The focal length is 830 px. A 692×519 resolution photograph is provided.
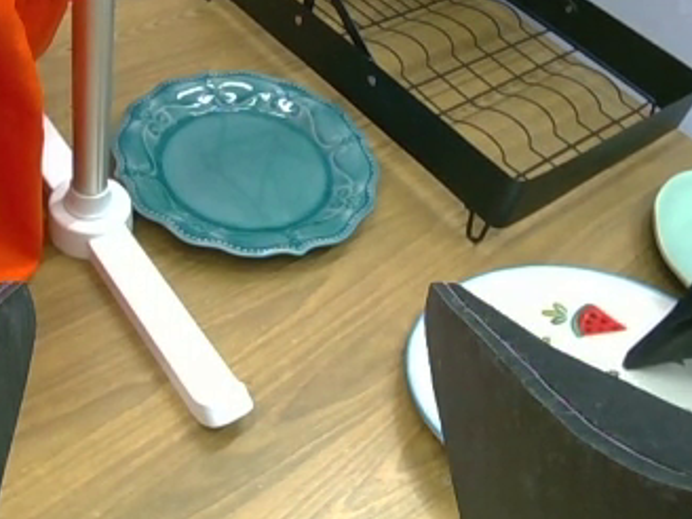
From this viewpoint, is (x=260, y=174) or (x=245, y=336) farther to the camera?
(x=260, y=174)

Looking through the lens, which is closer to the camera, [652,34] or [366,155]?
[366,155]

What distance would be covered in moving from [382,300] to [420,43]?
12.56 inches

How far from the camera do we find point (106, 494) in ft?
1.505

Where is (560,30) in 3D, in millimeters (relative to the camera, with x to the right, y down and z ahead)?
(215, -232, 844)

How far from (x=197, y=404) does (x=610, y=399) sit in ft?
1.350

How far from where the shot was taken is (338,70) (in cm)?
69.8

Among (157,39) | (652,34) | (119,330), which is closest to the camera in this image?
(119,330)

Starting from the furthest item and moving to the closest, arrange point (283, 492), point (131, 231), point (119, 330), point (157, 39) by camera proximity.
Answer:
point (157, 39) → point (131, 231) → point (119, 330) → point (283, 492)

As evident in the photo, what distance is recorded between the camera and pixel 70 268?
1.799ft

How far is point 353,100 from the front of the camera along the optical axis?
2.290ft

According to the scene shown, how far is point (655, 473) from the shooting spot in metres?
0.074

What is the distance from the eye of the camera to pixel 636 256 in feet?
2.268

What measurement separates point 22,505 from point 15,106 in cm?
21.6

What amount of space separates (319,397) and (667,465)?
46.5 cm

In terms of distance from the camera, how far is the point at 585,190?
0.729 meters

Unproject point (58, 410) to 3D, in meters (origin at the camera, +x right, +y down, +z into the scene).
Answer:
(-0.171, 0.090, 0.483)

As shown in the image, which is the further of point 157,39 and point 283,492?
point 157,39

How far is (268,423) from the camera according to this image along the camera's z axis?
1.685ft

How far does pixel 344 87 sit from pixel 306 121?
0.156ft

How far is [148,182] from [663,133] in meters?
0.480

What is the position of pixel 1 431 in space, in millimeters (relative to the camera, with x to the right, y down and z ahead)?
(-55, 27, 129)

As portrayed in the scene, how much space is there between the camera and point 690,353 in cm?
52.5
